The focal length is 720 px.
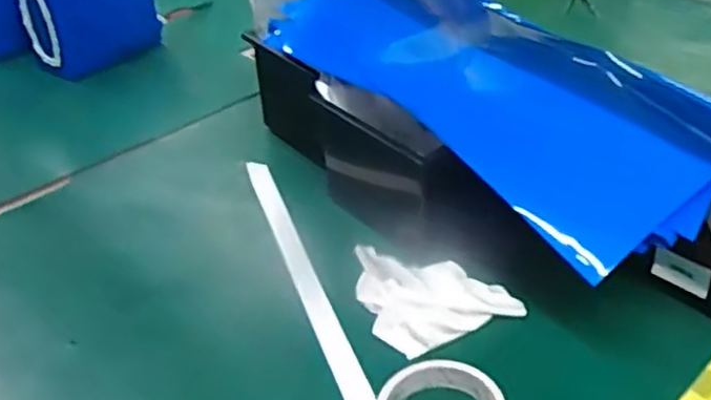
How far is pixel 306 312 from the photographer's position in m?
0.61

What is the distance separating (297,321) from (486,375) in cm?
16.0

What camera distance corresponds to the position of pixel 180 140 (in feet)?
2.82

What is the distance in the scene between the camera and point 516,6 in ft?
3.55

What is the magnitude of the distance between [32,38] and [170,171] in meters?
0.30

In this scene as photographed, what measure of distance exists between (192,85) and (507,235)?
641 millimetres

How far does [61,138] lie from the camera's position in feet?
3.33

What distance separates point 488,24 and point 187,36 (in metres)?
0.48

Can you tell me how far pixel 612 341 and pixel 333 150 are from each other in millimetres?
302

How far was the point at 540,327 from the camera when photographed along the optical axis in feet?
1.93

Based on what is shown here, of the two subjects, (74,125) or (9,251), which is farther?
(74,125)

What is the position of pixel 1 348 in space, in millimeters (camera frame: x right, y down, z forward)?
(-269, 112, 616)

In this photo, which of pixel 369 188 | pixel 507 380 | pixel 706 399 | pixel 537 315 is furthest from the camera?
pixel 369 188

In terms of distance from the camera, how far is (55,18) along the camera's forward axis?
36.28 inches

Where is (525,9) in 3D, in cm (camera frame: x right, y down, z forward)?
(26.0, -29.1, 106.9)

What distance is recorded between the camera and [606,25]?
1.03 metres

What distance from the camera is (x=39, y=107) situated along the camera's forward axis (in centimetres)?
100.9

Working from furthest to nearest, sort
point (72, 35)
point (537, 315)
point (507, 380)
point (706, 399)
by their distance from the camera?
point (72, 35) > point (537, 315) > point (507, 380) > point (706, 399)

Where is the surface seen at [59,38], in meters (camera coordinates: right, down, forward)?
(-0.360, -0.201, 0.941)

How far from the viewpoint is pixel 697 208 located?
0.55m

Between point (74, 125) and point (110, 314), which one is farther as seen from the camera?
point (74, 125)

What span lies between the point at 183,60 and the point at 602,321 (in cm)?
72.3

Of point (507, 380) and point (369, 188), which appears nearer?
point (507, 380)
